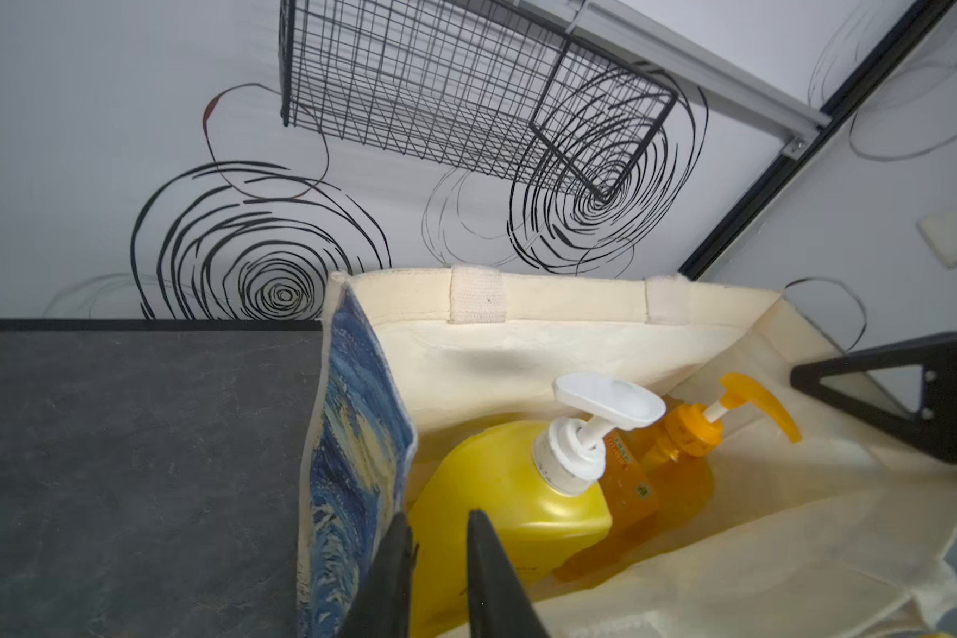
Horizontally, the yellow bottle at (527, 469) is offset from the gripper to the right.
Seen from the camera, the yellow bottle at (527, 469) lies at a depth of 20.9 cm.
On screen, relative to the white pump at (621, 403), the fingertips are lower.
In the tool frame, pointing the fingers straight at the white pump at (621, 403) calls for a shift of 8.4 cm to the right and 2.1 cm down.
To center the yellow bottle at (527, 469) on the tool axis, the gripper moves 5.1 cm to the right and 7.9 cm down.
